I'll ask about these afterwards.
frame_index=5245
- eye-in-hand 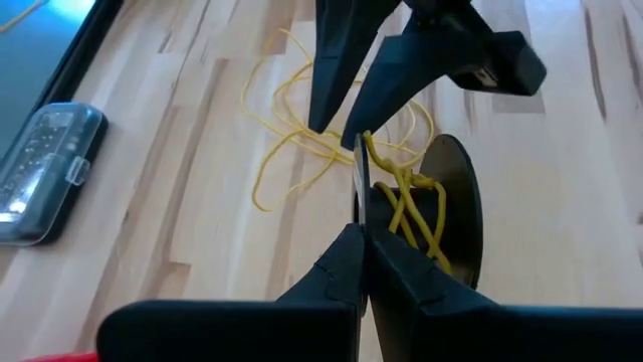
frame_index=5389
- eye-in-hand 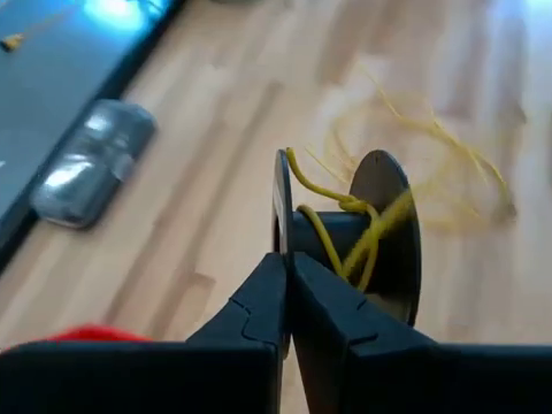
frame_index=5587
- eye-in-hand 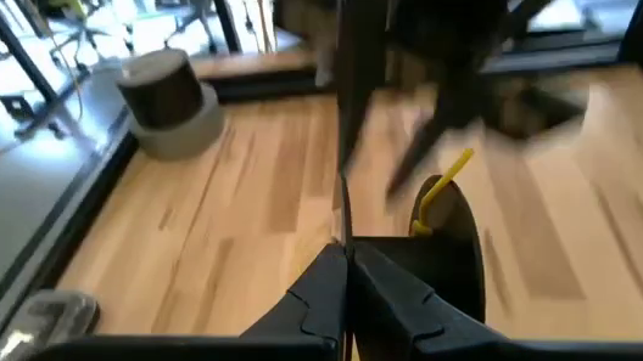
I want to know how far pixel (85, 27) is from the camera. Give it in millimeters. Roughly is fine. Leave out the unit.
3203
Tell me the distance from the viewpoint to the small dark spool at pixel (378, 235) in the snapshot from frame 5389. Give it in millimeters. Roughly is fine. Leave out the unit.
131
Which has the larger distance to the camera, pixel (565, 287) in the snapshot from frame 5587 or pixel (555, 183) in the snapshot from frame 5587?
pixel (555, 183) in the snapshot from frame 5587
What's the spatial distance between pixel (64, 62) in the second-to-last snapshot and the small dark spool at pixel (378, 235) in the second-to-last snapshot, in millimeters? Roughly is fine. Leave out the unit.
2544
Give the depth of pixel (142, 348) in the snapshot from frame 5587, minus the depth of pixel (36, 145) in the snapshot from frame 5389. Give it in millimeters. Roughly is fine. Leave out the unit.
-1735
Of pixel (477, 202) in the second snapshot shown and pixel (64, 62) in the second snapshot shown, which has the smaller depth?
pixel (477, 202) in the second snapshot shown
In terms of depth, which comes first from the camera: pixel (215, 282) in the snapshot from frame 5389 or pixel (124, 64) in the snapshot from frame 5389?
pixel (215, 282) in the snapshot from frame 5389
